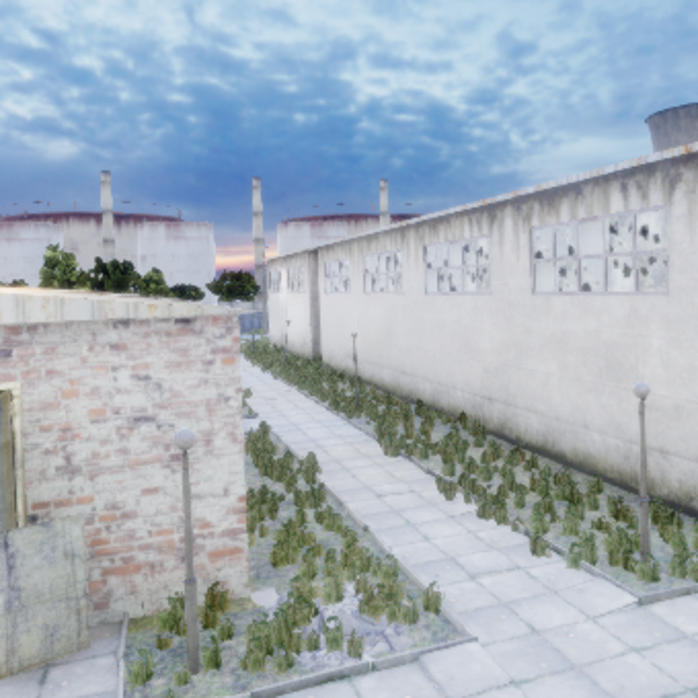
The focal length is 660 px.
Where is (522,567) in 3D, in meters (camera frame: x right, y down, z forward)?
(3.29, 4.06, 12.59)

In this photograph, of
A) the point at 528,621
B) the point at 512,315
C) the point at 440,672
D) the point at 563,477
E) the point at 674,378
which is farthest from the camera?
the point at 512,315

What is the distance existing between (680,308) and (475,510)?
6.54 metres

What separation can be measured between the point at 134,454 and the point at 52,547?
1.87 m

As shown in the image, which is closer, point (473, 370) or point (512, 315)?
point (512, 315)

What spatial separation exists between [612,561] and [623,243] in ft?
99.9

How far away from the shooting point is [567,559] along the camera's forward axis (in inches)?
488

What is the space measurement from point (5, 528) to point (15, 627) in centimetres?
140

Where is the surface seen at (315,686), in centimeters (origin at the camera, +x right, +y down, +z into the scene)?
(-43, 453, 932)

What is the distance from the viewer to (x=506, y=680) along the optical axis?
30.0ft

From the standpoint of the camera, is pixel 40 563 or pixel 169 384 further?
pixel 169 384

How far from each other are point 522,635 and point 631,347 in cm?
835

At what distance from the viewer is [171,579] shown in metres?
11.6

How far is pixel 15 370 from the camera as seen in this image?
10.6 meters

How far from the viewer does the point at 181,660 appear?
31.4 feet

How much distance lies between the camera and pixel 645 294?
1538cm

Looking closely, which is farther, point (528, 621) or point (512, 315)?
point (512, 315)

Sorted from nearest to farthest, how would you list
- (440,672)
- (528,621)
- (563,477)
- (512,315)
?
1. (440,672)
2. (528,621)
3. (563,477)
4. (512,315)

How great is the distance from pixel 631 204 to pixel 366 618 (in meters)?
11.2

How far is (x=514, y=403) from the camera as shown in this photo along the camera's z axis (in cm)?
2139

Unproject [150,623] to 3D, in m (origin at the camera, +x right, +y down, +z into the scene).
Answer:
(-3.21, 4.43, 11.30)

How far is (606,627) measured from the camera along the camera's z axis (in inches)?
408

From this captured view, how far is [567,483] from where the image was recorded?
675 inches
